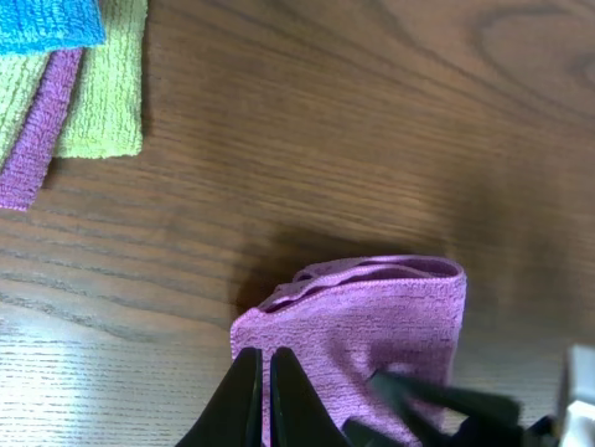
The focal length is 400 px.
Which of the surface at x=358, y=51 and the surface at x=516, y=409 is at the front, depth-wise?
Answer: Closer: the surface at x=516, y=409
What is the distance between the camera and the surface at x=419, y=92, in inches?
Answer: Around 11.7 inches.
how far past the surface at x=210, y=412 is the surface at x=552, y=314, depth-wise
Give it in inches.
Answer: Depth difference is 11.7 inches.
From where this photo was taken, how far away is the surface at x=501, y=414, in inches?
Answer: That's 8.8 inches.
Need depth of the surface at x=472, y=81 from the camera. Give it in inches.
Answer: The camera is 12.4 inches from the surface at x=472, y=81.
